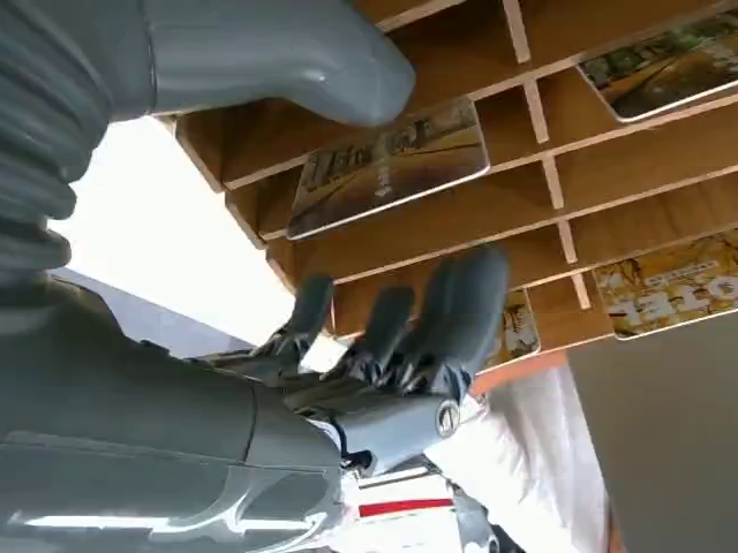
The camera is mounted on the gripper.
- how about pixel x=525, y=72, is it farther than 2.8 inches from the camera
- yes
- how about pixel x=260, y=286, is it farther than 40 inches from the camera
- no
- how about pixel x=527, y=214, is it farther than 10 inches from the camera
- no
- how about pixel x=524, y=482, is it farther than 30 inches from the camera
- no
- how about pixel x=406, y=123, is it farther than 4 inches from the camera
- yes
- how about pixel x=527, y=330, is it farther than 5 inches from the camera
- yes
